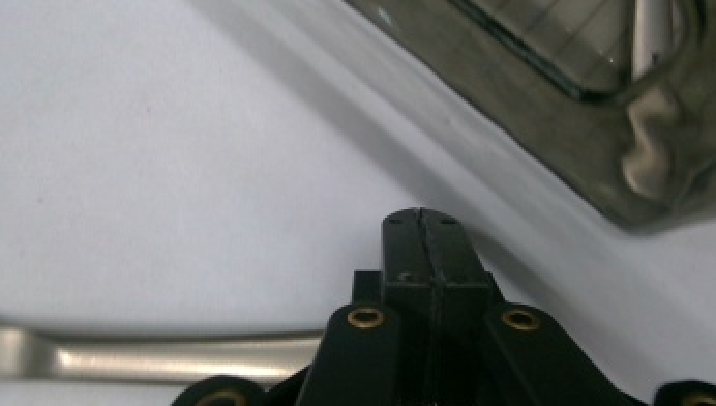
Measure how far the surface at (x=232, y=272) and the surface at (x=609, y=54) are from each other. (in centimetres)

11.6cm.

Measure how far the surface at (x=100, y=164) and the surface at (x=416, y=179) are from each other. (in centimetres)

8.1cm.

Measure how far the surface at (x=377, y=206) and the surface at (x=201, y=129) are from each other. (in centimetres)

5.0cm.

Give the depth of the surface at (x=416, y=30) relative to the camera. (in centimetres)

11.2cm.

